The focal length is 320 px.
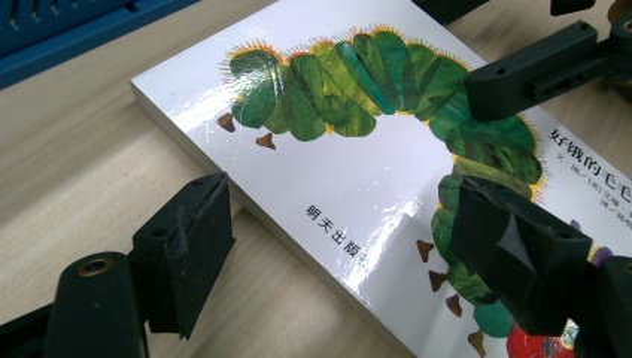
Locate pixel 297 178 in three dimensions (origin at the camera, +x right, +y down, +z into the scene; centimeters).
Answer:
(-0.5, 0.0, 10.3)

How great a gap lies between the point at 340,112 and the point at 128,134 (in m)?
0.075

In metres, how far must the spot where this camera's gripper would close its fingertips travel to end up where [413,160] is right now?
0.029

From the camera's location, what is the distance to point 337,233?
0.323ft

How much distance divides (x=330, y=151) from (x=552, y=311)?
72mm

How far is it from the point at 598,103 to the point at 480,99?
0.115 m

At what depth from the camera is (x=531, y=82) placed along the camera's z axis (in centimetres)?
11.5

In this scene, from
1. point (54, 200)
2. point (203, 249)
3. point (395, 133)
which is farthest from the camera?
point (395, 133)

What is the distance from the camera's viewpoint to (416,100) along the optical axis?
0.130 metres

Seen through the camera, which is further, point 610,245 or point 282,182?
point 610,245

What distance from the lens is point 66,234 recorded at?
0.094m

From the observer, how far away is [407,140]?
0.394ft

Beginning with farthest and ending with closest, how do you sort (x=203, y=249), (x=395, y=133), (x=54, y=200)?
(x=395, y=133) → (x=54, y=200) → (x=203, y=249)

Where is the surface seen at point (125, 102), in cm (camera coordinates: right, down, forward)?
(-6.9, -2.8, 11.7)

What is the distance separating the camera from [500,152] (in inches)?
5.07

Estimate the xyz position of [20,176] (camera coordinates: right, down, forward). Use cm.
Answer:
(-9.0, 0.0, 9.8)

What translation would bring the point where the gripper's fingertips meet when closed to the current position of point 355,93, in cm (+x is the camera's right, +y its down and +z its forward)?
(0.5, -3.9, 1.2)

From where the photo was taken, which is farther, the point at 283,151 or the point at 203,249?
the point at 283,151

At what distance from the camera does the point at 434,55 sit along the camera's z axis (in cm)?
14.4

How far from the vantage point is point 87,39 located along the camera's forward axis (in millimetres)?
117

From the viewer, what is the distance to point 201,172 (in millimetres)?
112

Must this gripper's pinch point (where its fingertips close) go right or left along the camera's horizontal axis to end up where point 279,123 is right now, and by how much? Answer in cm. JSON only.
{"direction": "left", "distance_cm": 2.3}

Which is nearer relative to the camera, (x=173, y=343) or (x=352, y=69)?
(x=173, y=343)

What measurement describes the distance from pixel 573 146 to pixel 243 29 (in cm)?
14.8

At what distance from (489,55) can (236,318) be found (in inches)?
7.20

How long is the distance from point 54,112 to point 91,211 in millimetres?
40

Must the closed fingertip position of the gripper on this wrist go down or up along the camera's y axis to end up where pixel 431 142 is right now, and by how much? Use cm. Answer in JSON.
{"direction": "up", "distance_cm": 2.0}
